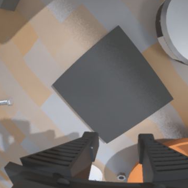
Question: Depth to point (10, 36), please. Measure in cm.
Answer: 17.5 centimetres

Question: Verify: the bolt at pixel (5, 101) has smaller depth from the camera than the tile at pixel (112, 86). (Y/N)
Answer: N

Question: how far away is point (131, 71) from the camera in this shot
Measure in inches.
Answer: 5.9 inches

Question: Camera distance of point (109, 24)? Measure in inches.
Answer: 5.7 inches

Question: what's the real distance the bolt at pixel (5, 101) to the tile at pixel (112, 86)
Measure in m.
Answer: 0.169 metres

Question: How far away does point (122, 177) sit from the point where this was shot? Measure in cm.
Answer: 20.8 centimetres

